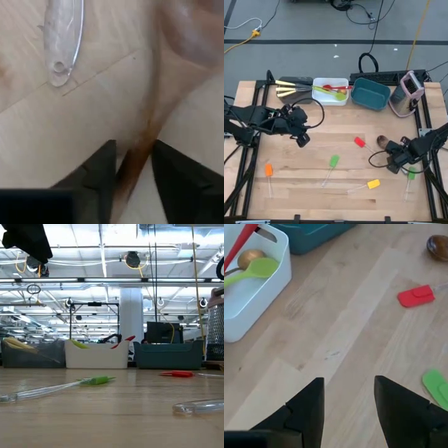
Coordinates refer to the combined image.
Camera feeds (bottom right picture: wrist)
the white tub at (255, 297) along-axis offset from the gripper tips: 24.8 centimeters
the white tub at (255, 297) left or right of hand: left
